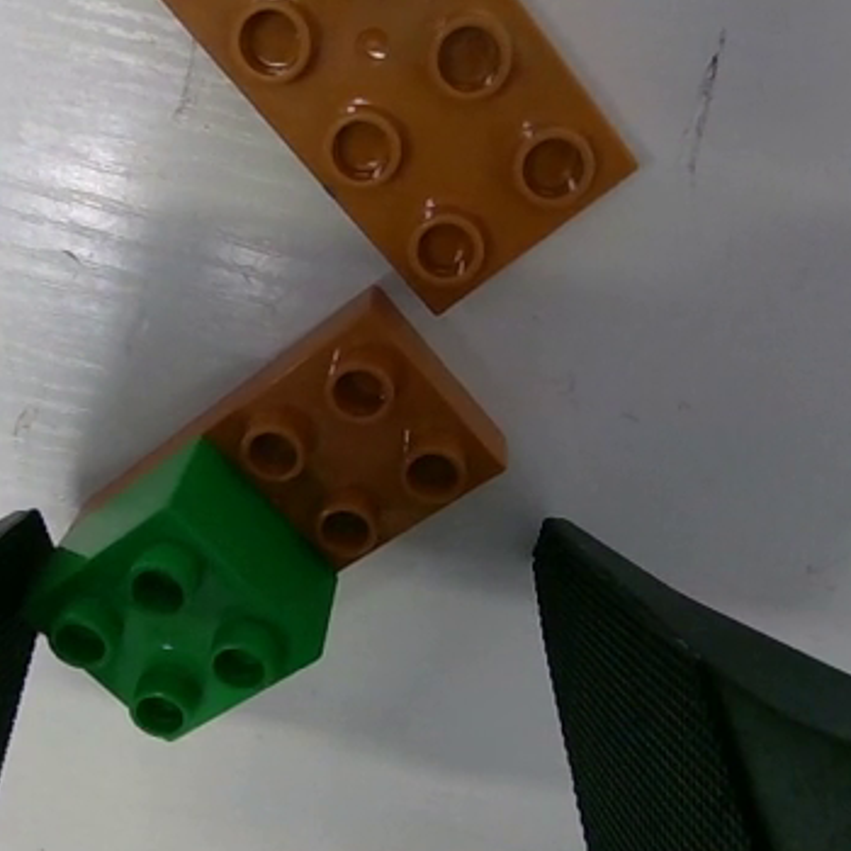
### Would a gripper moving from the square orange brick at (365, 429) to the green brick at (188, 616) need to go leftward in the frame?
yes

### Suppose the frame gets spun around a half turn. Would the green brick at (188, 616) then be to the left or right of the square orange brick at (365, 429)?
right

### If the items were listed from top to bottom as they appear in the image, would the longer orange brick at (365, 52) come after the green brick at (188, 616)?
no

